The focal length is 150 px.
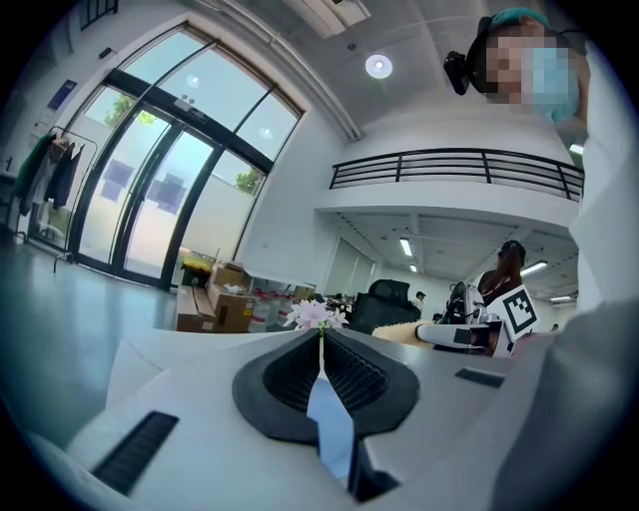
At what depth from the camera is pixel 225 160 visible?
201.9 centimetres

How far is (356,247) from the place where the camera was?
15.686 ft

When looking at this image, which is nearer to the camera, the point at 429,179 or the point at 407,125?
the point at 429,179

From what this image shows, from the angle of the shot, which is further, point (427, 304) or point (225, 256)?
point (427, 304)

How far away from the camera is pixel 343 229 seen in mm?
4107

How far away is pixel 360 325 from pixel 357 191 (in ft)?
7.774

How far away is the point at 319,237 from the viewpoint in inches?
137.01

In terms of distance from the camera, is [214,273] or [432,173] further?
[432,173]

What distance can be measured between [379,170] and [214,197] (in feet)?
9.908

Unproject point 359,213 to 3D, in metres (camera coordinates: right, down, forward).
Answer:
(0.935, -0.961, 3.371)

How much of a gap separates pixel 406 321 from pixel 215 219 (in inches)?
107.80

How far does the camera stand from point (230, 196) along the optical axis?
2212 mm

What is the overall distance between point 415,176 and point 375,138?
1749 mm

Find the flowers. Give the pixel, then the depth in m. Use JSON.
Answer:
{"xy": [317, 314], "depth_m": 0.469}

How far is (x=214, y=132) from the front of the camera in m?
1.705

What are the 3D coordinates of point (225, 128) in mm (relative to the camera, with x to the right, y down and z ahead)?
(-1556, -2083, 1801)

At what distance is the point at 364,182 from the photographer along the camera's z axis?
289.3 centimetres

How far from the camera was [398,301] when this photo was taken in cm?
94.6
